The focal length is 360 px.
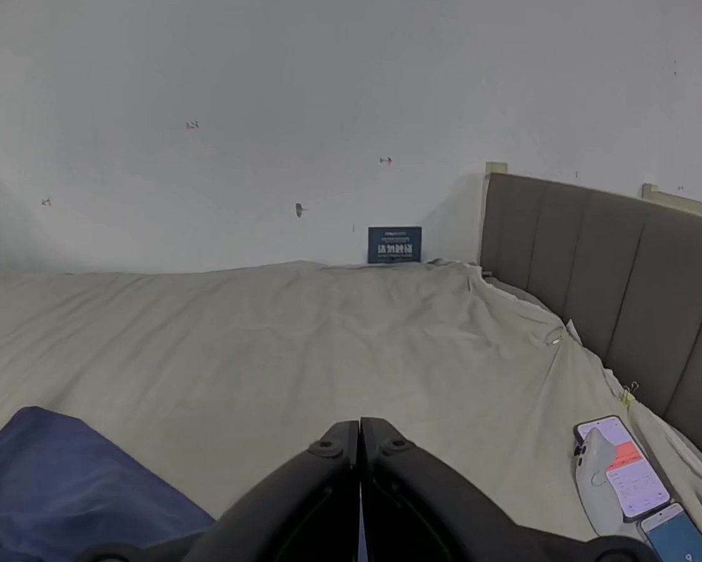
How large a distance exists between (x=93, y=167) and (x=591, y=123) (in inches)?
72.00

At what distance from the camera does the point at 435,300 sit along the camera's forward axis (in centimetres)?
81.8

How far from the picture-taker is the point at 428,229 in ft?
3.82

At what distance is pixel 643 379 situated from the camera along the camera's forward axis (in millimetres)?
403

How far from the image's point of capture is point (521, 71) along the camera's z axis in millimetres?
991

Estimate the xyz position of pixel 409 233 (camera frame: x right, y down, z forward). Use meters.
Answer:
(0.195, -0.159, 1.162)

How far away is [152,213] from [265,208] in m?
0.40

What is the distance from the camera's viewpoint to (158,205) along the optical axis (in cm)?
106.0

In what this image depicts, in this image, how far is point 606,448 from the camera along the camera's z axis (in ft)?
1.03

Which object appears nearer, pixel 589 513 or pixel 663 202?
pixel 589 513

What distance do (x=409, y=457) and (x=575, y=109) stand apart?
143.0cm

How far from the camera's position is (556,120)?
1056mm

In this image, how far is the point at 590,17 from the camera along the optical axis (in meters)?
0.91

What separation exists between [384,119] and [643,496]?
110.1cm

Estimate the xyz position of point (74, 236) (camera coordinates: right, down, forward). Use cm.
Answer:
(-102.2, -15.5, 105.9)

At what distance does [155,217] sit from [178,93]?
0.41 m

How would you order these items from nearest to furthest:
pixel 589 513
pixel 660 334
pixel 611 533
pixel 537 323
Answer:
pixel 611 533, pixel 589 513, pixel 660 334, pixel 537 323

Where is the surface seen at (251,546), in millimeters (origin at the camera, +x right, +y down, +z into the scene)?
(-18, 48, 51)

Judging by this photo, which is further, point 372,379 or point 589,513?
point 372,379

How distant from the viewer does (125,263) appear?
1111 mm

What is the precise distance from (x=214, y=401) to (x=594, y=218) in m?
0.71

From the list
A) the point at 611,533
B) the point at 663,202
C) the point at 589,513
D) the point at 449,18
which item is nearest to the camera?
the point at 611,533

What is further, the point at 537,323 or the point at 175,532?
the point at 537,323
